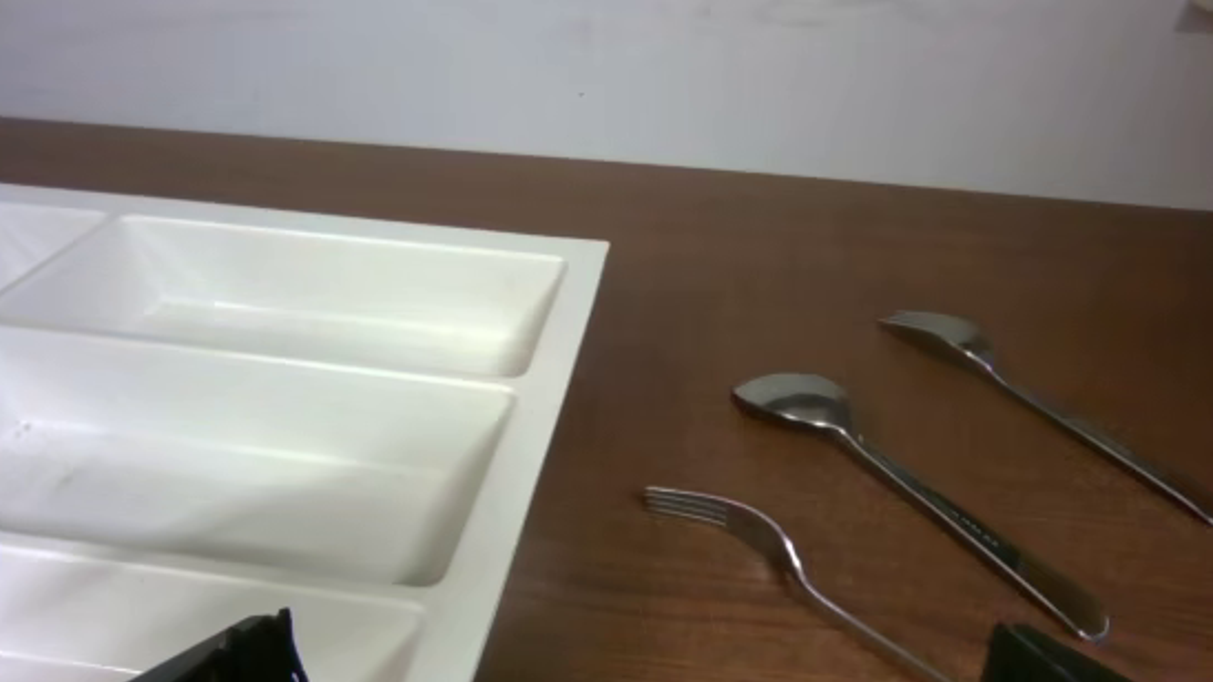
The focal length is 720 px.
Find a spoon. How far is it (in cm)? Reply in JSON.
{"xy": [789, 397], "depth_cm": 35.7}
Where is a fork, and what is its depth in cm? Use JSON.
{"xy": [946, 335], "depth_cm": 39.9}
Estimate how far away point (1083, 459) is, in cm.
34.4
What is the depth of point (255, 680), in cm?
8.4
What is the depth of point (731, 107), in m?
0.56
